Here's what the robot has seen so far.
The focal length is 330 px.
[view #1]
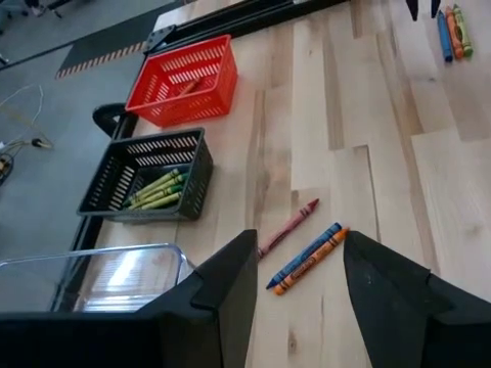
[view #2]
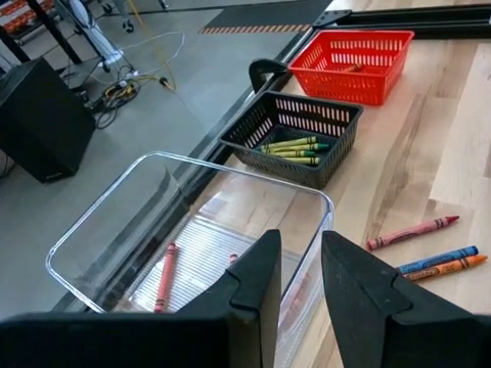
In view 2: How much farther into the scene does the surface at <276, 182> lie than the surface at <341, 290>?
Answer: 34.4 cm farther.
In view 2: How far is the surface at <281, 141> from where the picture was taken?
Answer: Close to 47.5 cm.
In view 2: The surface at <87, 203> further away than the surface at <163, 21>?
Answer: no
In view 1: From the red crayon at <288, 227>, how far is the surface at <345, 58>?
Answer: Just about 25.3 cm.
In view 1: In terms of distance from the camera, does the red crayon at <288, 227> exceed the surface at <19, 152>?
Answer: no
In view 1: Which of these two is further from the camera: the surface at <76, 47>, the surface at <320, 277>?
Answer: It's the surface at <76, 47>.
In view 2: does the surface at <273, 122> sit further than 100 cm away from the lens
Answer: no
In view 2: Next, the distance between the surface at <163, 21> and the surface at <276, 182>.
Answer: That's roughly 394.2 cm.
